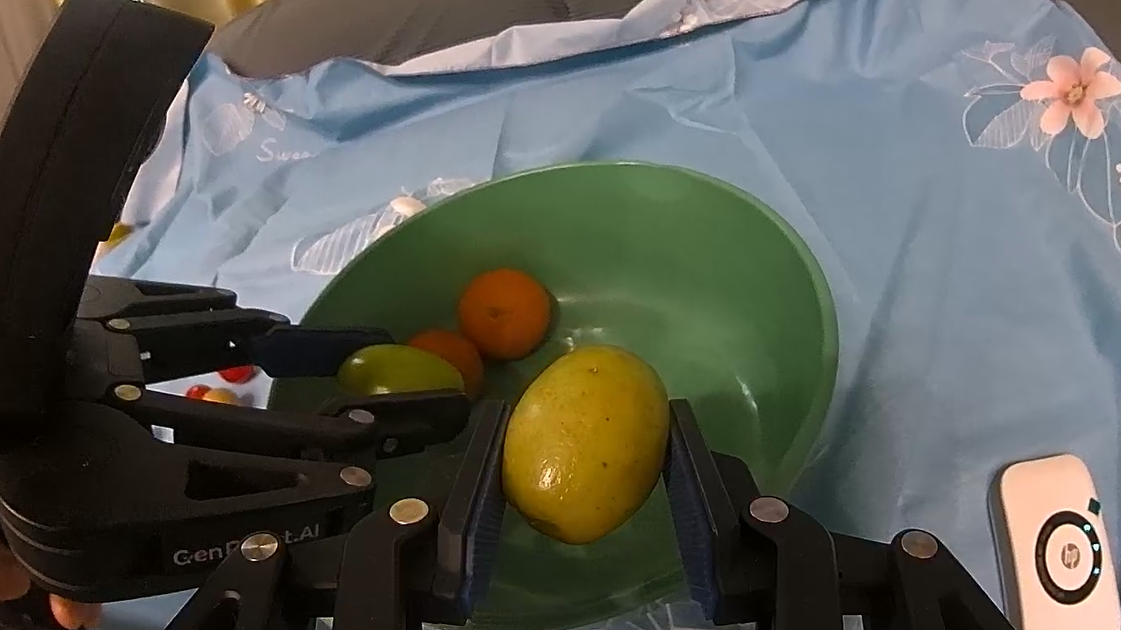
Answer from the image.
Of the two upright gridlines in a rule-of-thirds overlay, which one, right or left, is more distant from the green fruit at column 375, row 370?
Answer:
right
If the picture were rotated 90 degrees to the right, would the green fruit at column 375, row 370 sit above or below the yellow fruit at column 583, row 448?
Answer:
above
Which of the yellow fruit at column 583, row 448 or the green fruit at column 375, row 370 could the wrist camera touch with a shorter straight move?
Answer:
the yellow fruit
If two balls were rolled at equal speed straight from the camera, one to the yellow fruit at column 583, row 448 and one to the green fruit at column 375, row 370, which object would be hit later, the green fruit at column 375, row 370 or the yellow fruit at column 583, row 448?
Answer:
the green fruit
